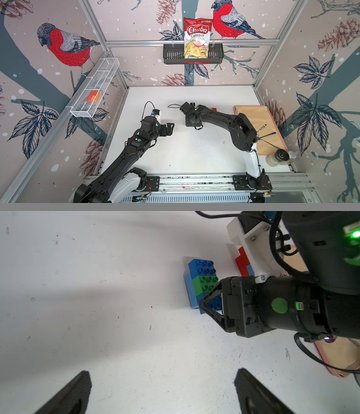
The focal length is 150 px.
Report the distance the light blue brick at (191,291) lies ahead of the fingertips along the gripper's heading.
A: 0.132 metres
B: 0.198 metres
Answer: B: 0.198 metres
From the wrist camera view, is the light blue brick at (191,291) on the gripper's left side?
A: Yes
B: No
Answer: B: No
